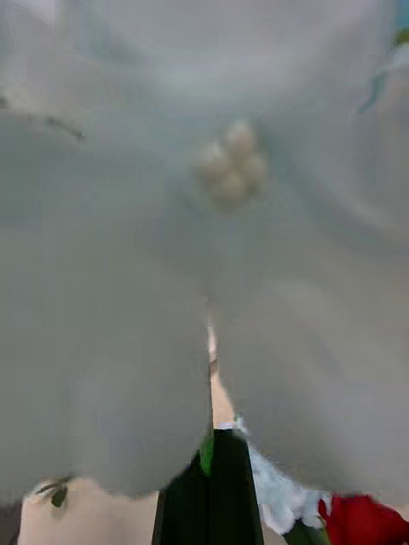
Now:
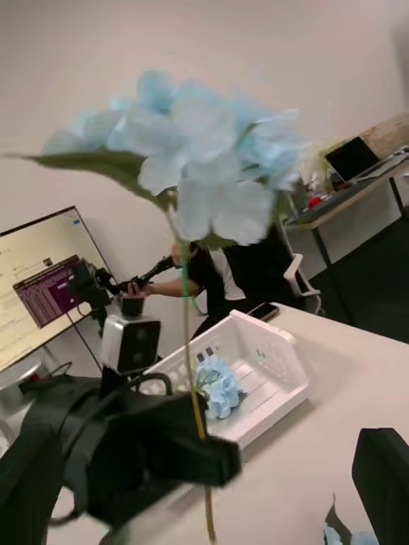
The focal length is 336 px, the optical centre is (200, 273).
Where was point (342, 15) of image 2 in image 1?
out of view
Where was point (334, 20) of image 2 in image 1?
out of view
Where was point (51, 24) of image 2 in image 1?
out of view
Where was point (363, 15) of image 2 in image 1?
out of view
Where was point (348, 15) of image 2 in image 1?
out of view
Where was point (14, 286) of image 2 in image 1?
out of view
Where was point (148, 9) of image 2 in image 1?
out of view
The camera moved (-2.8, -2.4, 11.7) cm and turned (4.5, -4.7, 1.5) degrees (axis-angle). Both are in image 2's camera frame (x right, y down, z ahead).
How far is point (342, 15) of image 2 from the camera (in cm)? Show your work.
In image 1: out of view, so can't triangulate
Estimated depth ≈ 242.5 cm
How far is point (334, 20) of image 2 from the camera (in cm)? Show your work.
In image 1: out of view, so can't triangulate
Estimated depth ≈ 240.8 cm
